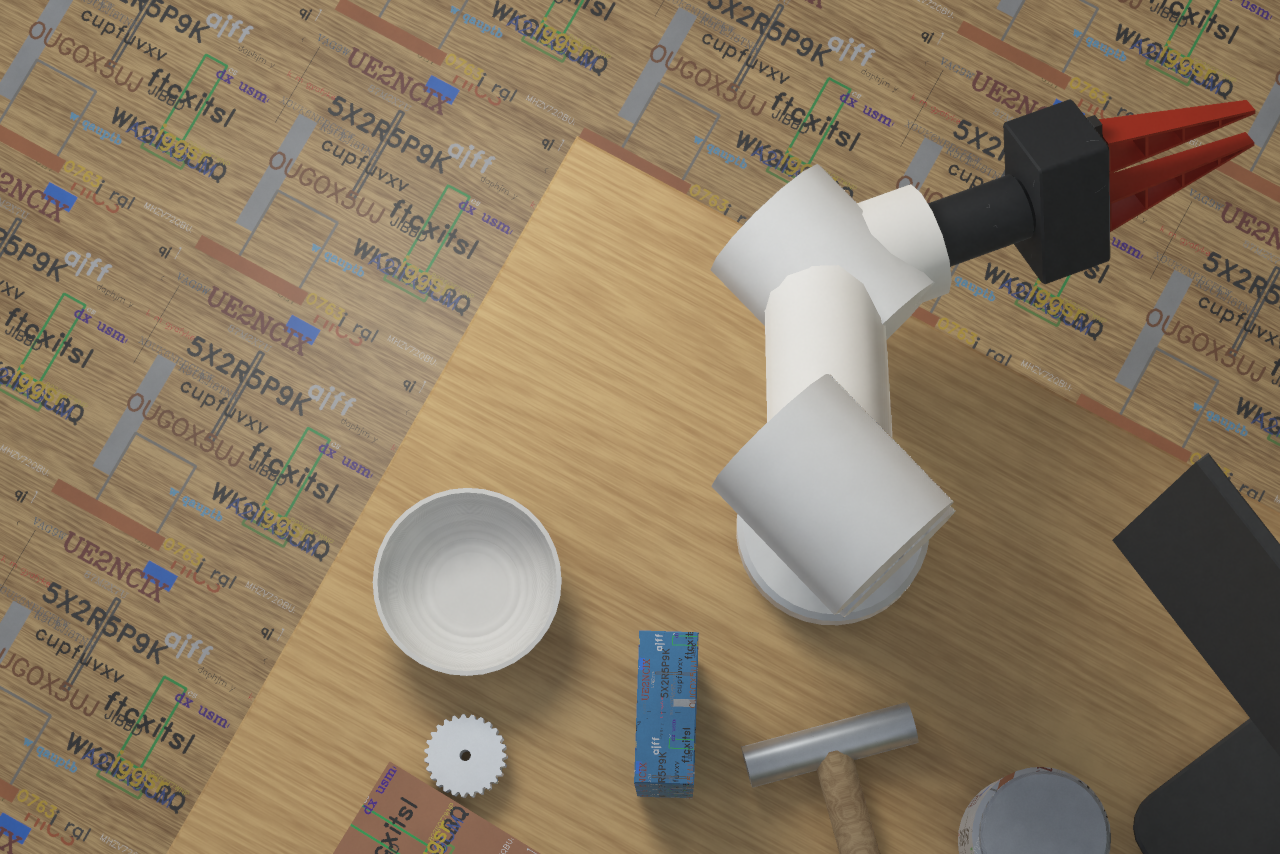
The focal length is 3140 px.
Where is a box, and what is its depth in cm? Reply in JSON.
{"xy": [666, 714], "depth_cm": 185.9}
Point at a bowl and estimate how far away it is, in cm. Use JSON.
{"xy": [467, 581], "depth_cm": 203.9}
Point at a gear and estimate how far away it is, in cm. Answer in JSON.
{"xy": [453, 749], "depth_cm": 200.6}
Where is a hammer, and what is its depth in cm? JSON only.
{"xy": [835, 766], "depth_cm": 199.6}
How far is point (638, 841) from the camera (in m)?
2.015
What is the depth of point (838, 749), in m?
1.997
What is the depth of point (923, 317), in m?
2.730
